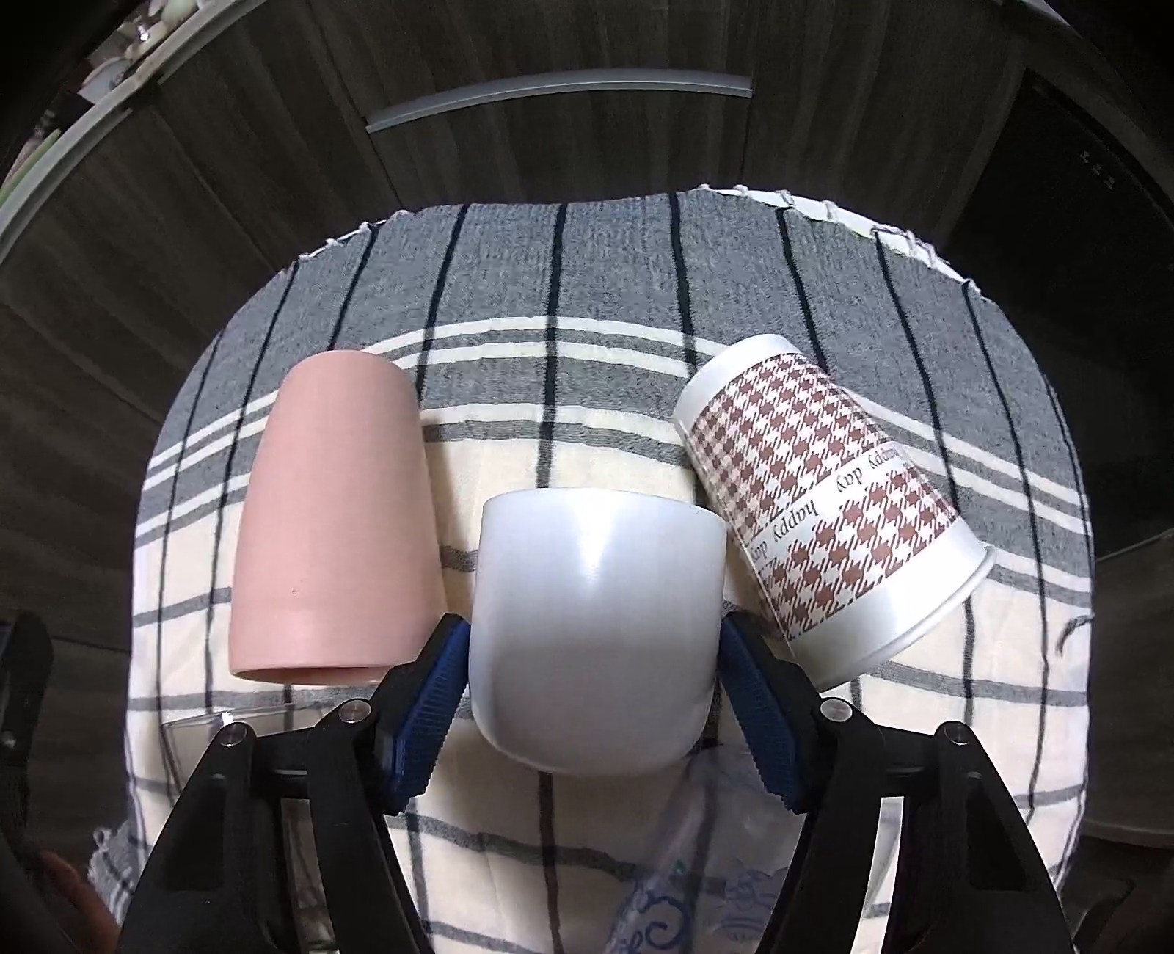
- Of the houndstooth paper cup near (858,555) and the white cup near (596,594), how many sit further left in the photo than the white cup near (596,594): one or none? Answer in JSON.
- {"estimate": "none"}
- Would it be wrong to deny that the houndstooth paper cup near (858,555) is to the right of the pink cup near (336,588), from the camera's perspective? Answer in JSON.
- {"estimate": "yes"}
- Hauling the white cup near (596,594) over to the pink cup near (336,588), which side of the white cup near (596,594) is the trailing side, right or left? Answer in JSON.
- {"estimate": "right"}
